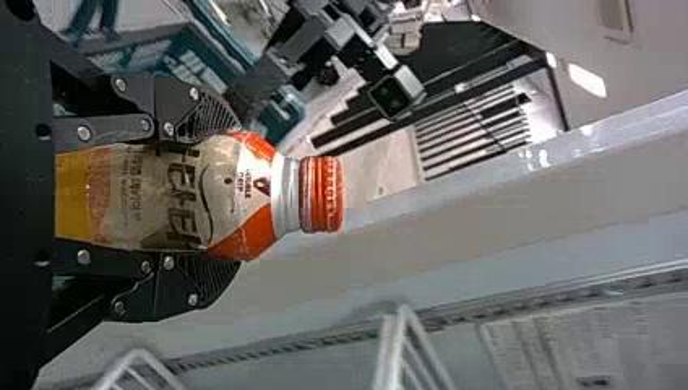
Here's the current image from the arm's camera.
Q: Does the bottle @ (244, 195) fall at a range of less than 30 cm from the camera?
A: Yes.
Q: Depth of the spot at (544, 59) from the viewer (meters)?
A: 0.901 m.
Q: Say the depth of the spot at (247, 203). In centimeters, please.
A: 12.9 cm.
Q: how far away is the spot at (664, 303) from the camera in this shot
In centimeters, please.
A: 21.4 cm.
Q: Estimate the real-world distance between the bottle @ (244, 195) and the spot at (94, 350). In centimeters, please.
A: 36.6 cm.
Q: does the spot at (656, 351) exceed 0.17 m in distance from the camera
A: Yes.
